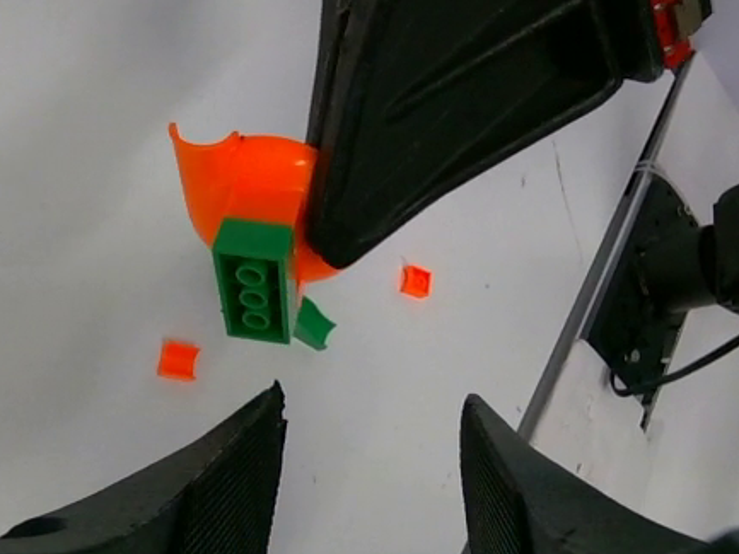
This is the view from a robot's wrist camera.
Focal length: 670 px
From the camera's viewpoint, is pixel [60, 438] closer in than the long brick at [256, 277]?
nope
